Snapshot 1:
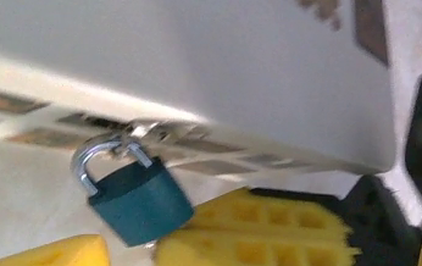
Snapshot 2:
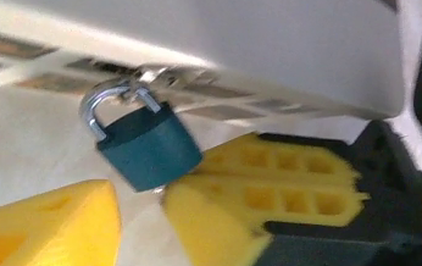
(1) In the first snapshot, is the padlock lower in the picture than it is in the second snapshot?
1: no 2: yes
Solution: 2
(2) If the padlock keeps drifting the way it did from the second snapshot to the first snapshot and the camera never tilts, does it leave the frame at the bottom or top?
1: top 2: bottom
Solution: 2
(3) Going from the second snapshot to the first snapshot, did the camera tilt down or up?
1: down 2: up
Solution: 2
